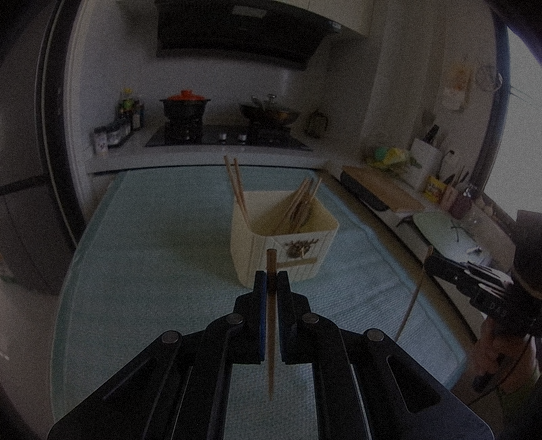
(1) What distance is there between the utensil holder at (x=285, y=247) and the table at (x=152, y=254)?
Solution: 26.6 centimeters
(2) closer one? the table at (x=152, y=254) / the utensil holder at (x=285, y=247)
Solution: The utensil holder
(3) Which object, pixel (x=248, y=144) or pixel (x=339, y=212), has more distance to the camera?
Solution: Pixel (x=248, y=144)
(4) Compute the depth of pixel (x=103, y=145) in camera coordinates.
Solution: 58.1 centimeters
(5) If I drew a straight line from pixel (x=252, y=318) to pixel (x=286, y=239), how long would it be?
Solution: 22.4 centimeters
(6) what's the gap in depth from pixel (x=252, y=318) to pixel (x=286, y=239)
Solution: 22.1 centimeters
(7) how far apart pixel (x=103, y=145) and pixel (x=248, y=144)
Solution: 62.4 centimeters
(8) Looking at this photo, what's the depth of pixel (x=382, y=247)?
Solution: 52.8 centimeters
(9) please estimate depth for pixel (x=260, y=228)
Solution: 42.7 centimeters
